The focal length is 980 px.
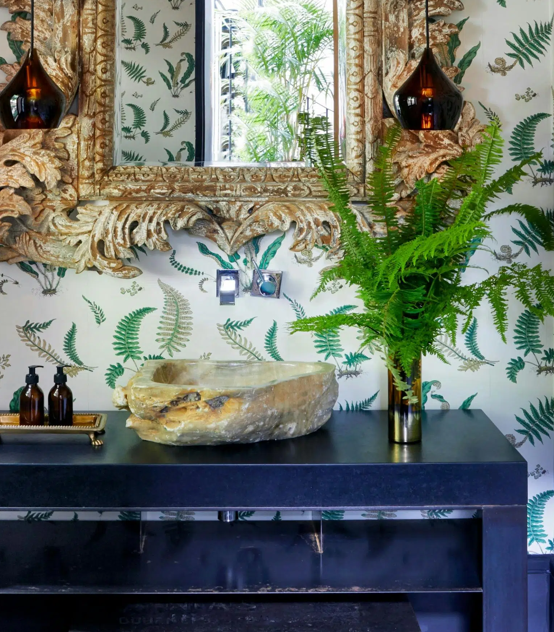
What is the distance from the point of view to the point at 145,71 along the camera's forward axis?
2.33m

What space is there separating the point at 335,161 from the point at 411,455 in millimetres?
681

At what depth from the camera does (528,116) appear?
2.45 meters

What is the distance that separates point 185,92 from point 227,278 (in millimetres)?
472

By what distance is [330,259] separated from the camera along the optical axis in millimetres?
2455

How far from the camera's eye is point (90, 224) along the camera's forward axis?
7.73ft

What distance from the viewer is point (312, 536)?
2.39 m

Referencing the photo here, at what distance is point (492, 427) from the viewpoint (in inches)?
92.8

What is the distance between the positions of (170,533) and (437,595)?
69 centimetres

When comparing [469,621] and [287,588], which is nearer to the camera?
[287,588]

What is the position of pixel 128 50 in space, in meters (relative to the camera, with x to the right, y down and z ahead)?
(-0.36, -0.65, 2.32)

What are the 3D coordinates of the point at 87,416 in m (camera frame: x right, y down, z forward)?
(-0.43, 0.23, 2.24)

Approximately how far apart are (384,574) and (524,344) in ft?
2.31

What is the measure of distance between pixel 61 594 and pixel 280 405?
2.24 ft

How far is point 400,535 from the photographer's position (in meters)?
2.45

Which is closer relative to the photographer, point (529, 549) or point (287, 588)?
point (287, 588)

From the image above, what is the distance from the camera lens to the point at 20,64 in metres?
2.28

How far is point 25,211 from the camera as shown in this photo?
7.67 ft

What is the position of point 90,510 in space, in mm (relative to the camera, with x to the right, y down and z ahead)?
(-421, 434, 2237)

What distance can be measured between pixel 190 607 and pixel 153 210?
0.91 m
